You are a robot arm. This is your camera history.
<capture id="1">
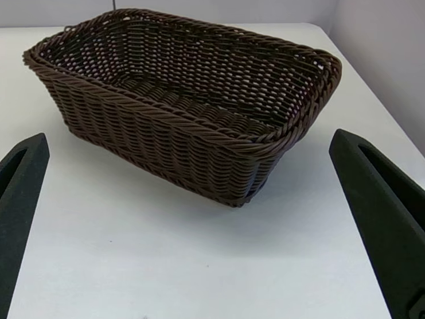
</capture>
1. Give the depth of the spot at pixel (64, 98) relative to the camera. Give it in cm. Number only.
36.8
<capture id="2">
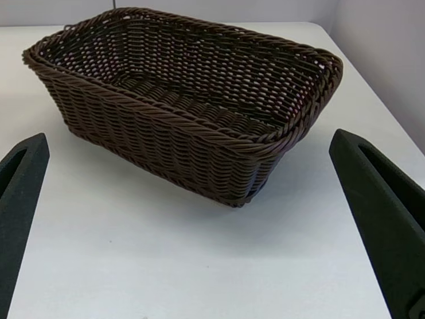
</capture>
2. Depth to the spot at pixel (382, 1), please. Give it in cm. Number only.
57.6
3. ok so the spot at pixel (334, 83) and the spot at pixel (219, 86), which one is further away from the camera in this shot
spot at pixel (219, 86)
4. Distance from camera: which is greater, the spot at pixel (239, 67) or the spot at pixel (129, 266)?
spot at pixel (239, 67)
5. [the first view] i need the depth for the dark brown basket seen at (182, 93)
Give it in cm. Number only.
49.1
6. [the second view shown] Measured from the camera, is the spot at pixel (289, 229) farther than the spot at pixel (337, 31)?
Nope
